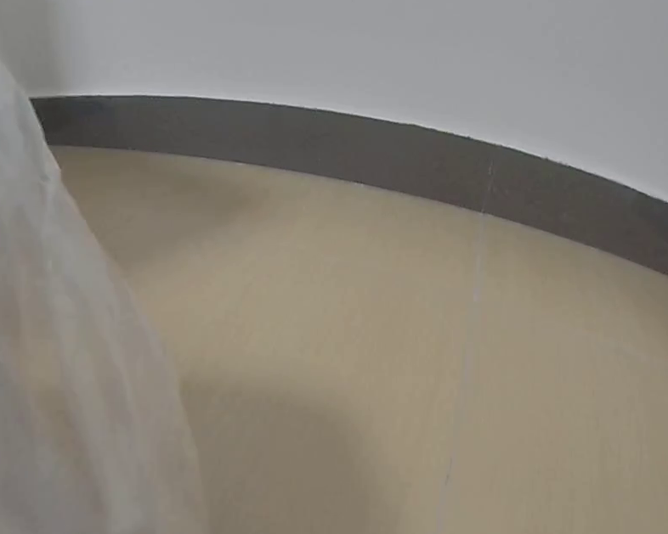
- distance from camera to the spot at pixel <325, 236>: 504 mm
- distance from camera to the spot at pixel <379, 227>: 537 mm
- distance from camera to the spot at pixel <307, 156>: 634 mm
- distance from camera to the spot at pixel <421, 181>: 606 mm
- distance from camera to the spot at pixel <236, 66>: 595 mm
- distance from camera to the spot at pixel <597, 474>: 283 mm
